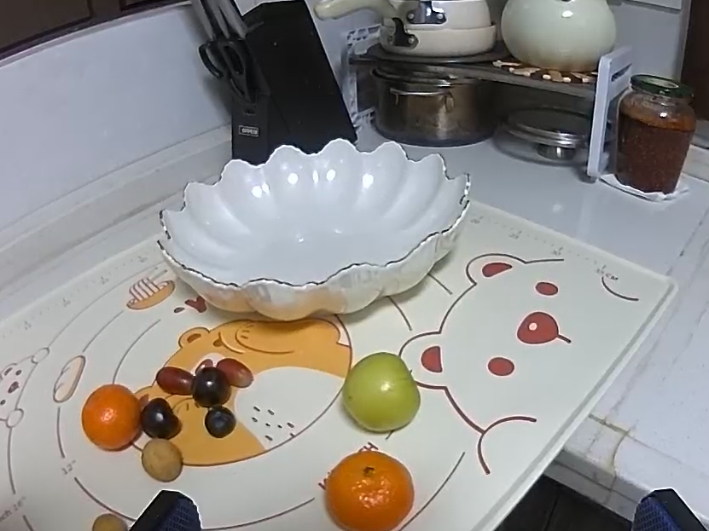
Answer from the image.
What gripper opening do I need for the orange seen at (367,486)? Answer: 4.6 cm.
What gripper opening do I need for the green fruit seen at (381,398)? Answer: 4.4 cm.
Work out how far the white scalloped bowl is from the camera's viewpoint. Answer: 53.2 cm.
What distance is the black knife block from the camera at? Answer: 61.7 cm.
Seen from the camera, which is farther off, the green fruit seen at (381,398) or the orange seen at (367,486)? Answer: The green fruit.
